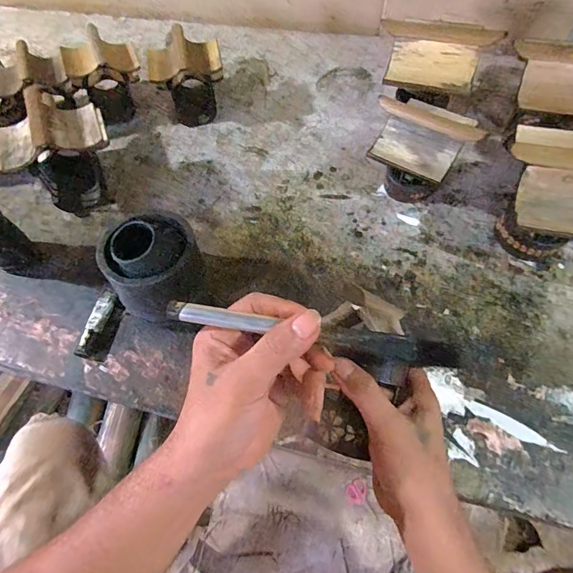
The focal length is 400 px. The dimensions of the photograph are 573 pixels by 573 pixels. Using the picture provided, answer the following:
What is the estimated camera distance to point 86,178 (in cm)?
58.5

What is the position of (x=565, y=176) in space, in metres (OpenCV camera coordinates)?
(0.290, -0.116, 0.424)

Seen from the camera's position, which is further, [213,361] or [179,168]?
[179,168]

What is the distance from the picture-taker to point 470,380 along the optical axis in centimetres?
45.3

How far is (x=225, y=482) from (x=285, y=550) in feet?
2.304

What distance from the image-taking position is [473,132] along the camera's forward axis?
479 millimetres

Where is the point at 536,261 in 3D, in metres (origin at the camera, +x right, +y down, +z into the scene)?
(0.313, -0.033, 0.517)

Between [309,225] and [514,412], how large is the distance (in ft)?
1.061

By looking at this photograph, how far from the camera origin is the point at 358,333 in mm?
306

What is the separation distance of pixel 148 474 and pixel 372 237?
39.6cm

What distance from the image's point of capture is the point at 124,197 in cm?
59.5

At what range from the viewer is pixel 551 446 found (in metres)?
0.422

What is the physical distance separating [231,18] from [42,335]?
694mm

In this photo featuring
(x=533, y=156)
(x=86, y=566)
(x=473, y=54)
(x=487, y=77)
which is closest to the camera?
(x=86, y=566)

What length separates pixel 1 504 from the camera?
0.460m

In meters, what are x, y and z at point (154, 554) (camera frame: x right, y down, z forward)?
(-0.089, 0.178, 0.276)

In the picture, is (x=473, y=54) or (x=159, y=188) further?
(x=159, y=188)

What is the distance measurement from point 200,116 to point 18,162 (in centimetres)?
29.4

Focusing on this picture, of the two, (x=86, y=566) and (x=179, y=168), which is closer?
(x=86, y=566)

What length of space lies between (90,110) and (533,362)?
62.1cm

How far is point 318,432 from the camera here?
31.9 centimetres

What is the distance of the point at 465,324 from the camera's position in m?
0.486

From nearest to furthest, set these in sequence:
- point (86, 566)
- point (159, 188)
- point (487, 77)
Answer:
point (86, 566) → point (159, 188) → point (487, 77)
